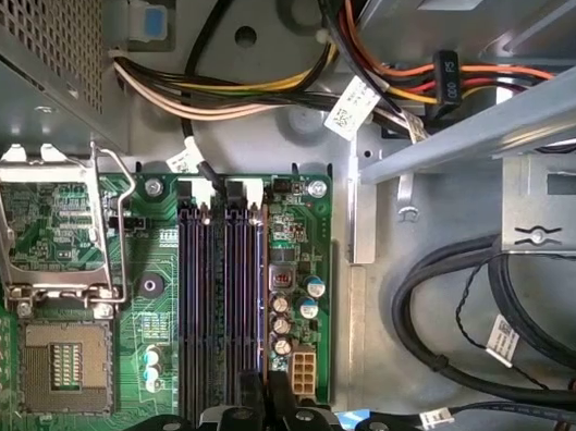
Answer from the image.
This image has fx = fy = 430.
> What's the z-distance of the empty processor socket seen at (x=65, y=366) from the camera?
19.2 centimetres
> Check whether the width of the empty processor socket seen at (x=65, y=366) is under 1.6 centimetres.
no
